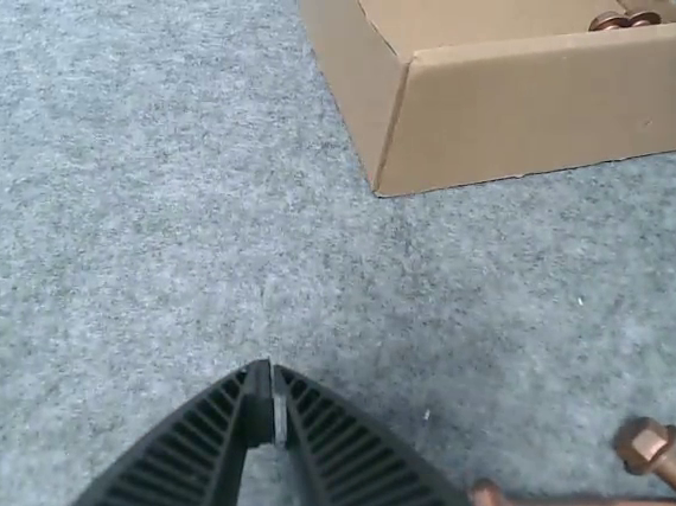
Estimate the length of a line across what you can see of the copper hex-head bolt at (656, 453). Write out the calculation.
Real size ≈ 1.6 cm
Edge pixels: (647, 473), (669, 426)
Apparent size = √((669 - 647)² + (473 - 426)²) = 52 px
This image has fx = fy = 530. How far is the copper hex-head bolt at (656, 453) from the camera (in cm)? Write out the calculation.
Distance from the camera = focal length · real size / apparent size = 530 · 1.6 / 52 = 16.3 cm
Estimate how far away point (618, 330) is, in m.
0.20
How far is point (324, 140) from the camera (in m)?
0.24
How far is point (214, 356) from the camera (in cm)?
18.7
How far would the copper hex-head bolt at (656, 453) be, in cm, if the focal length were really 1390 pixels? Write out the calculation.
Distance from the camera = focal length · real size / apparent size = 1390 · 1.6 / 52 = 42.8 cm
